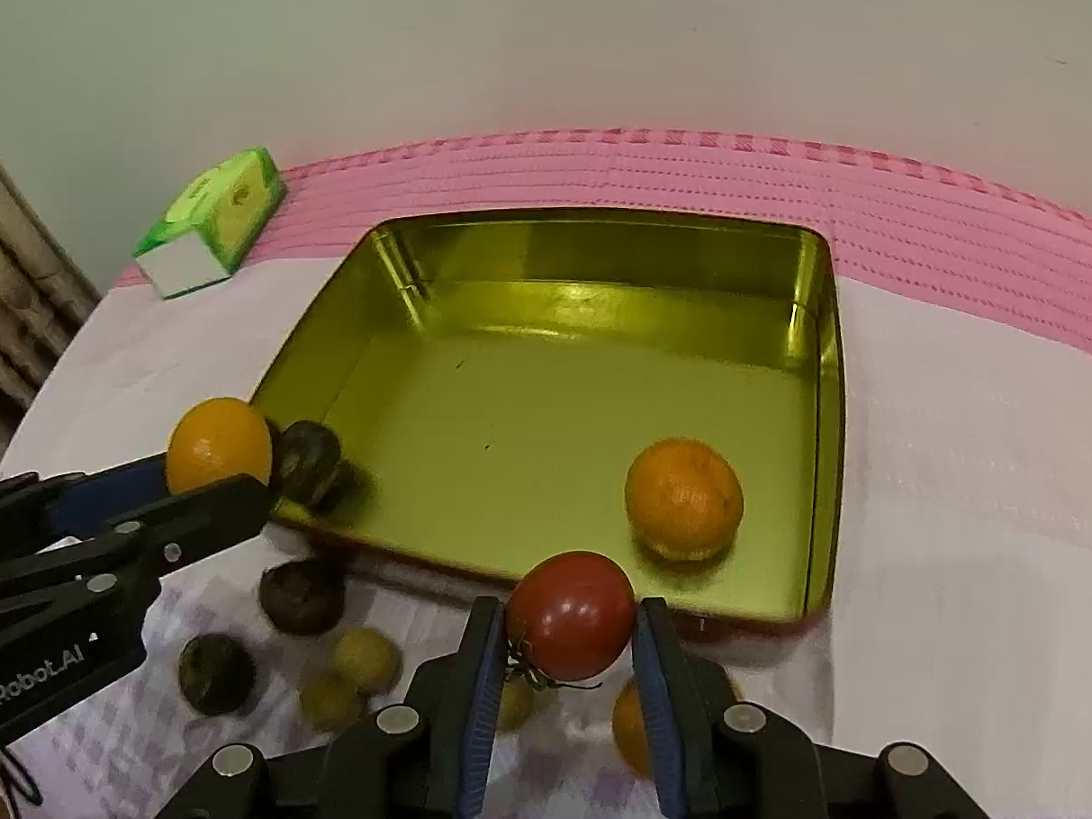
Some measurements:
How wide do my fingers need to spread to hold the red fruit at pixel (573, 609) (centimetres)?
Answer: About 2.7 cm, judging by the image.
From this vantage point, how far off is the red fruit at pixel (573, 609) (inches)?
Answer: Roughly 4.3 in from the viewpoint.
